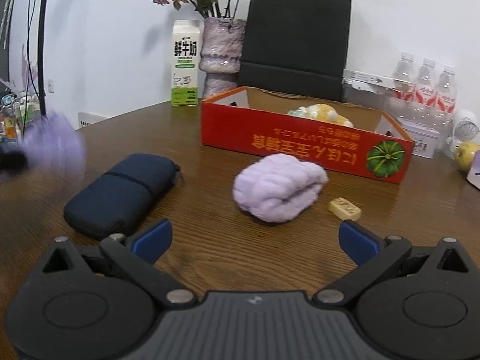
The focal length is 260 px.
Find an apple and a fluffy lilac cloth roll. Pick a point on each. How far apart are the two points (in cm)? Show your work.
Apple: pixel (466, 153), depth ≈ 40.4 cm
Fluffy lilac cloth roll: pixel (278, 188), depth ≈ 22.0 cm
Gap in the image plane ≈ 42.5 cm
Depth gap = 40.4 - 22.0 = 18.4 cm
Total distance = √(gap in the image plane² + depth gap²) = √(42.5² + 18.4²) = 46.3 cm
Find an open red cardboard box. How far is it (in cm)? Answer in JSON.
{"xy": [290, 140], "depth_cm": 36.3}
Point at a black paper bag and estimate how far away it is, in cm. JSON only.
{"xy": [295, 43], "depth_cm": 53.8}
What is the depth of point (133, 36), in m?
0.824
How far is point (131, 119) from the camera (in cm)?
51.2
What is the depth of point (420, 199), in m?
0.308
